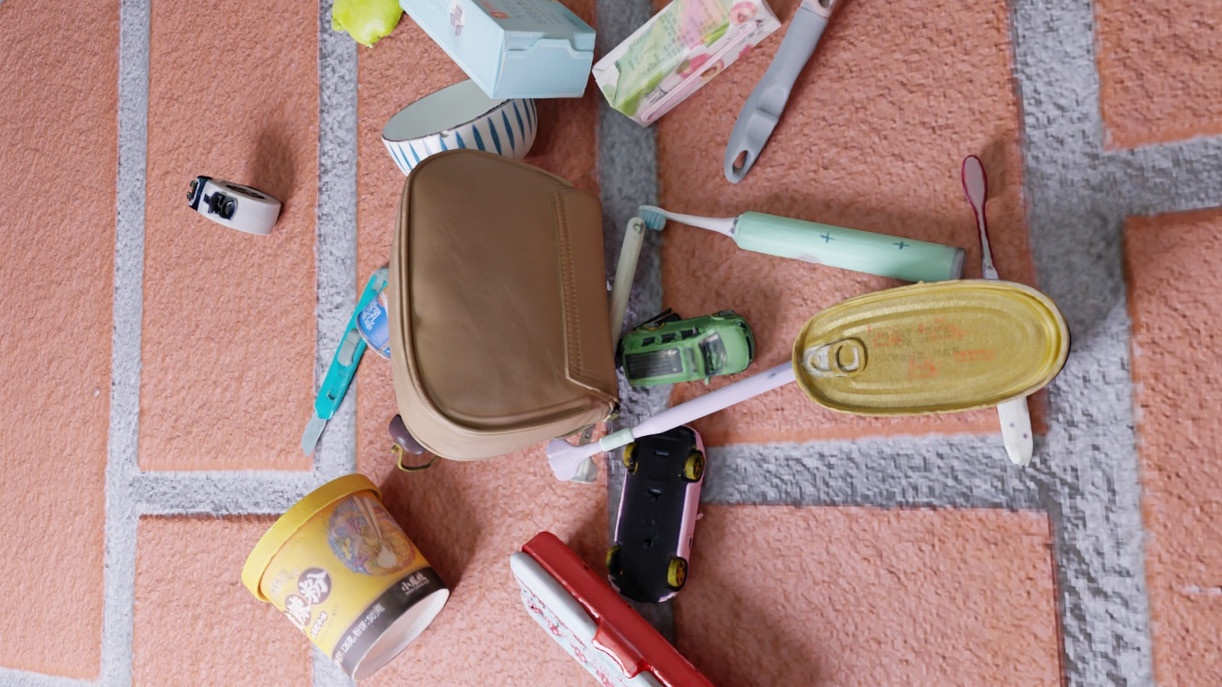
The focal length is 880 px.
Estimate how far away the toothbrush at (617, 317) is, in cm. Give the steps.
Edges: (634, 217), (582, 483)
True span across the view ≈ 18.9 cm
Span in pixels = √((634 - 582)² + (483 - 217)²) = 271 px
Distance = focal length × true span / span in pixels = 880 × 18.9 / 271 = 61.4 cm
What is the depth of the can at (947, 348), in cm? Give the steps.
Edges: (791, 362), (1069, 335)
True span across the view ≈ 16.2 cm
Span in pixels = √((1069 - 791)² + (362 - 335)²) = 279 px
Distance = focal length × true span / span in pixels = 880 × 16.2 / 279 = 51.1 cm
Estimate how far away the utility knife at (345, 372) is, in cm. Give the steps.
Edges: (387, 267), (305, 454)
True span across the view ≈ 17.5 cm
Span in pixels = √((387 - 305)² + (454 - 267)²) = 204 px
Distance = focal length × true span / span in pixels = 880 × 17.5 / 204 = 75.5 cm
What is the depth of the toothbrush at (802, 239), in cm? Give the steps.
Edges: (638, 212), (963, 268)
True span across the view ≈ 21.7 cm
Span in pixels = √((963 - 638)² + (268 - 212)²) = 330 px
Distance = focal length × true span / span in pixels = 880 × 21.7 / 330 = 57.9 cm
